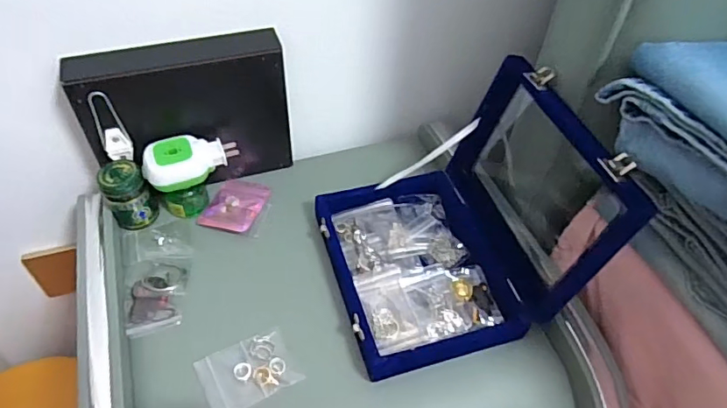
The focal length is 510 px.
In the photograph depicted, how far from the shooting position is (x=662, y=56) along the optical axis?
361 millimetres

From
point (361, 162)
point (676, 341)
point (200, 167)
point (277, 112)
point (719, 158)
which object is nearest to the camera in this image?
point (719, 158)

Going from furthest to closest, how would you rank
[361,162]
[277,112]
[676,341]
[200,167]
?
[361,162], [277,112], [200,167], [676,341]

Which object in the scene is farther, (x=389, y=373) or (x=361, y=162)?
(x=361, y=162)

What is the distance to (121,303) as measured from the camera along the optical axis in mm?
479

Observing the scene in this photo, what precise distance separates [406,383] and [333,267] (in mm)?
133

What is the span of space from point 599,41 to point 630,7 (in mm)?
37

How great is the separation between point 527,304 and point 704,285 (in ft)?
0.455

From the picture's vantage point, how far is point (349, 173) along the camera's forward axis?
0.640m

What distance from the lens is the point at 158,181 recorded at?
51.3cm

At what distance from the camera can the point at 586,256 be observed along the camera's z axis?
42.8 centimetres

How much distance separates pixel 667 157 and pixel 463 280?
8.29 inches

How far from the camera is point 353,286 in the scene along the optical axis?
0.488 metres

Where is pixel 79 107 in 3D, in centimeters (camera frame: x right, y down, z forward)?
(-26.6, -9.1, 48.0)

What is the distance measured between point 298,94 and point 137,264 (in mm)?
317

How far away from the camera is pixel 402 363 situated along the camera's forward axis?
0.445 m

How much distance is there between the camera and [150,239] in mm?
540

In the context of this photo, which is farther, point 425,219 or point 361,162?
point 361,162

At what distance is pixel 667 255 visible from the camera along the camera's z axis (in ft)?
1.399

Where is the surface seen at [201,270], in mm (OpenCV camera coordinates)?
(-163, 66, 515)

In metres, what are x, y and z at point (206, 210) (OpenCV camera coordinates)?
(-0.174, 0.007, 0.567)

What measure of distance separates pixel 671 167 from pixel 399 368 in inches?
10.39

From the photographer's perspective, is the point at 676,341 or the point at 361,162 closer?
the point at 676,341
